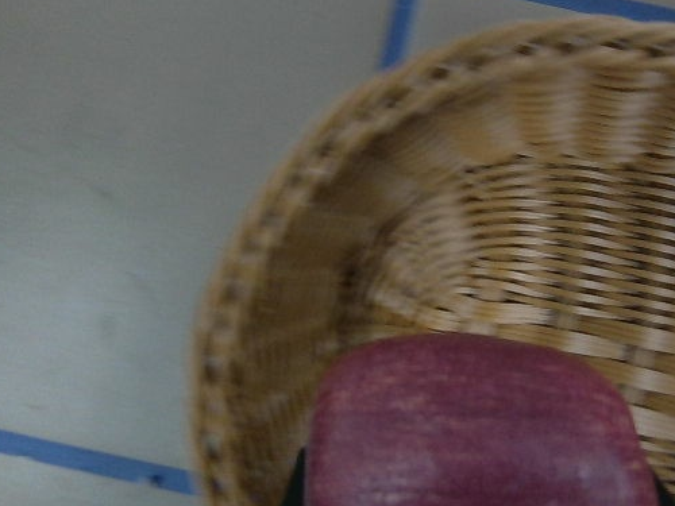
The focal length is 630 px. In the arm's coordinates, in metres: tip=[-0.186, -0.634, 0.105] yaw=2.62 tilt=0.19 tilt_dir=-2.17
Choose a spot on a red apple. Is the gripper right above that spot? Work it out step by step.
Red apple: at (466, 454)
Spot straight below the gripper: (466, 474)
Offset right in the picture ≈ -0.003 m
Offset up in the picture ≈ 0.015 m
Picture right, in the arm's axes = (cos(yaw), sin(yaw)) = (cos(2.62), sin(2.62)) = (-0.867, 0.498)
Picture up, in the arm's axes = (-sin(yaw), cos(yaw)) = (-0.498, -0.867)
Move = offset right × picture right + offset up × picture up = -0.003 × (-0.867, 0.498) + 0.015 × (-0.498, -0.867) = (-0.005, -0.014) m
New position = tip + move = (-0.186, -0.634) + (-0.005, -0.014) = (-0.191, -0.648) m
Distance to move = √((-0.005)² + (-0.014)²) = 0.015 m
Lined up (within 0.02 m)? 0.015 < 0.02, so yes
